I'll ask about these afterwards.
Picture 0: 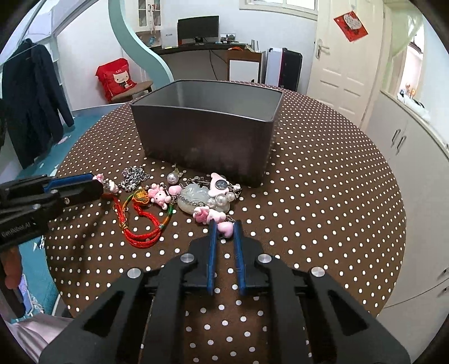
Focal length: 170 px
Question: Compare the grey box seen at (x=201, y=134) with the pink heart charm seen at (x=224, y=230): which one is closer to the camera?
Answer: pink heart charm

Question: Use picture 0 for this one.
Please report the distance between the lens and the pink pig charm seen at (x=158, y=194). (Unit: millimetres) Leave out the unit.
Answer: 143

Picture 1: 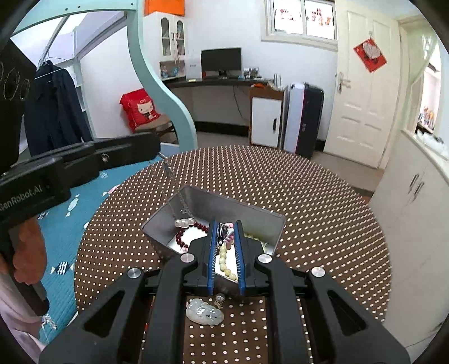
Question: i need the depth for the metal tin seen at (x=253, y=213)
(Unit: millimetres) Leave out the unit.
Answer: 209

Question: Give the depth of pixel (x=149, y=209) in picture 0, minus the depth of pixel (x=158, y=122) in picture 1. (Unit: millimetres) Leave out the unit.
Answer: -1487

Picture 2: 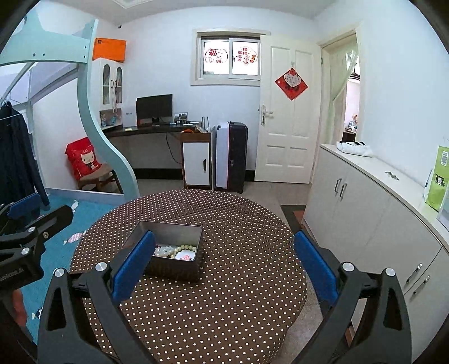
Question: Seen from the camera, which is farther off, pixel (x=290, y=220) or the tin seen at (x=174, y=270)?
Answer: pixel (x=290, y=220)

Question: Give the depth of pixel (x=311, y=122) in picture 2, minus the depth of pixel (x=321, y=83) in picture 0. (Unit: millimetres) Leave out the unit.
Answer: 454

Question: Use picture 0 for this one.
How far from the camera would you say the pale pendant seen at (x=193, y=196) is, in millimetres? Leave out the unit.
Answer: 145

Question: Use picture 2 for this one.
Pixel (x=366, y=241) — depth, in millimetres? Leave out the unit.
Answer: 635

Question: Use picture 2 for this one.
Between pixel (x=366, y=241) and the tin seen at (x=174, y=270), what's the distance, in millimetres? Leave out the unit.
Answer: 918

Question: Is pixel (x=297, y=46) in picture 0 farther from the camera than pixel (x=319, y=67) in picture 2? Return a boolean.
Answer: false

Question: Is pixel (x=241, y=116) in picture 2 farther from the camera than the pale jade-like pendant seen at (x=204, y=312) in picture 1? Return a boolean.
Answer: true

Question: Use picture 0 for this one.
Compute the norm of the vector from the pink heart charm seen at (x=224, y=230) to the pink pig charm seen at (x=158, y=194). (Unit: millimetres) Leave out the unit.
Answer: 65

